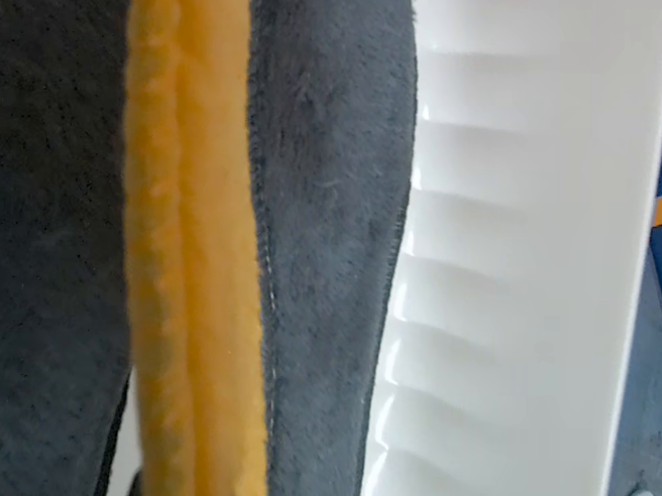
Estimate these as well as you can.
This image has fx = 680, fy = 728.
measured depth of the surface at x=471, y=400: 251 mm
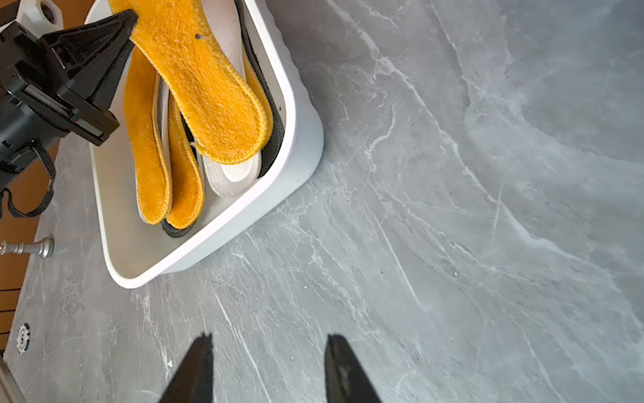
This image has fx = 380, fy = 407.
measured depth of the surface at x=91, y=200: 522 mm
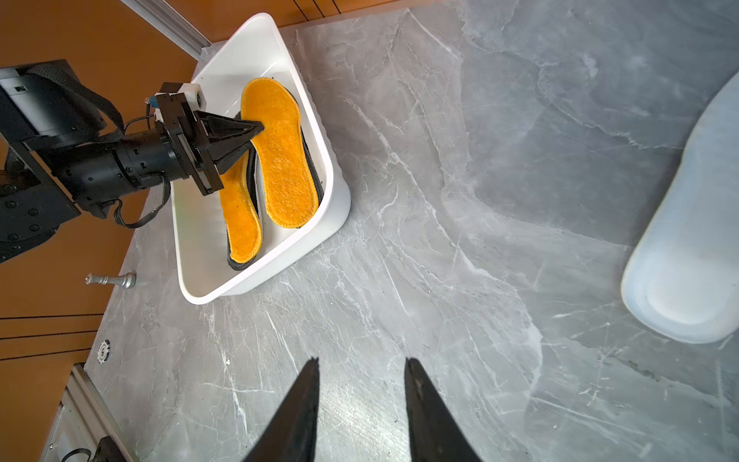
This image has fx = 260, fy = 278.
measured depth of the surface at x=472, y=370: 229 mm
